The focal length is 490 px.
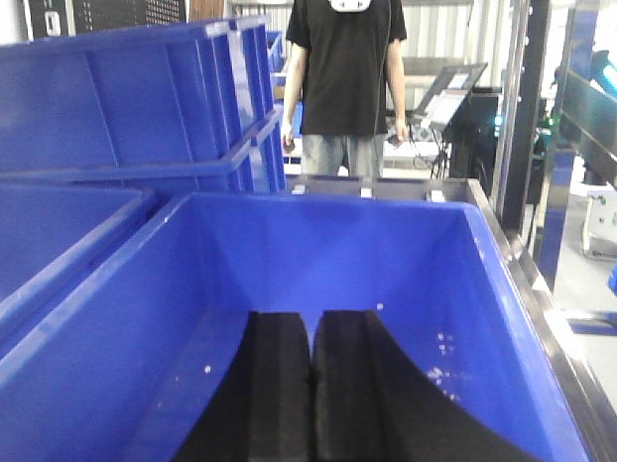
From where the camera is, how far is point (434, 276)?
586mm

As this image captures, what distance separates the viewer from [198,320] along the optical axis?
2.063ft

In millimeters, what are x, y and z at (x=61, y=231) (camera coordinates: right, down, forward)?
(-313, 0, 631)

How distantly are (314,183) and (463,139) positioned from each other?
2.264 feet

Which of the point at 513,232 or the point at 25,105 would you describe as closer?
the point at 25,105

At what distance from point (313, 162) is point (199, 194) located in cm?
184.5

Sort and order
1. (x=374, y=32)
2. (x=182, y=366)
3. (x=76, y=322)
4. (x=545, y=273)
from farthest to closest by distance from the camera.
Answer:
(x=374, y=32) → (x=545, y=273) → (x=182, y=366) → (x=76, y=322)

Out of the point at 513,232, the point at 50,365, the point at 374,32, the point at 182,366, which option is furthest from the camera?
the point at 374,32

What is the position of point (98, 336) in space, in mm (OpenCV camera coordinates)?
(-171, 86, 410)

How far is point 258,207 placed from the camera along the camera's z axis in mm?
589

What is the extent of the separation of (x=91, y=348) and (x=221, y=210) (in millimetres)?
239

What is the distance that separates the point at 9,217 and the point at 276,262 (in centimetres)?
34.8

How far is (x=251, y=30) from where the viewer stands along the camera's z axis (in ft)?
2.395

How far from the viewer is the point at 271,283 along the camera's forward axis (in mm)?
630

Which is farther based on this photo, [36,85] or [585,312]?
[585,312]

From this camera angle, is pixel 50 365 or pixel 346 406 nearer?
pixel 346 406

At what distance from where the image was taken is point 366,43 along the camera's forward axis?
7.034 feet

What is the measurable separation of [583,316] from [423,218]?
64.9 cm

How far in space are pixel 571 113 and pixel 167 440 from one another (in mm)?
796

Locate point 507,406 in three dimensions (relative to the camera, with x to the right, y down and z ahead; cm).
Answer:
(13.7, 12.1, 34.5)

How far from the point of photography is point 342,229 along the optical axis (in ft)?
1.915

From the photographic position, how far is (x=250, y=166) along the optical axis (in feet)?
2.275

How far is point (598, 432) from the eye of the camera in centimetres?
42.5
